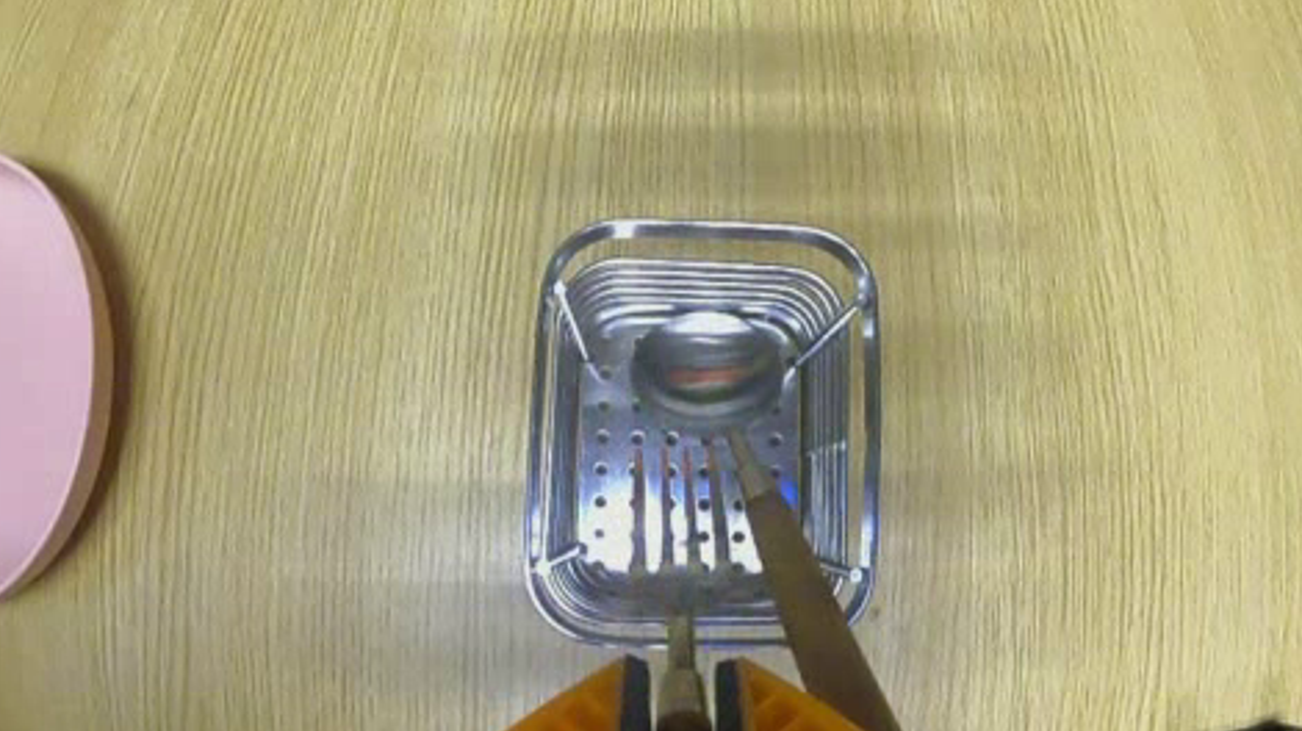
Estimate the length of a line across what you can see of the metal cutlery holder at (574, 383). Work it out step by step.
True span ≈ 10.4 cm
Edges: (532, 426), (876, 442)
Apparent span = √((876 - 532)² + (442 - 426)²) = 344 px
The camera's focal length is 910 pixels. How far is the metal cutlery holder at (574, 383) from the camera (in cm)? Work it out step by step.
Distance = focal length × true span / apparent span = 910 × 10.4 / 344 = 27.5 cm
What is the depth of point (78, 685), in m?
0.252
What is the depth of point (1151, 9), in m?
0.326
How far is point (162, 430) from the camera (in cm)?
27.8
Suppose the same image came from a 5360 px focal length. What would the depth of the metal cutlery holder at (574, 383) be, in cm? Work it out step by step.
Distance = focal length × true span / apparent span = 5360 × 10.4 / 344 = 162.0 cm
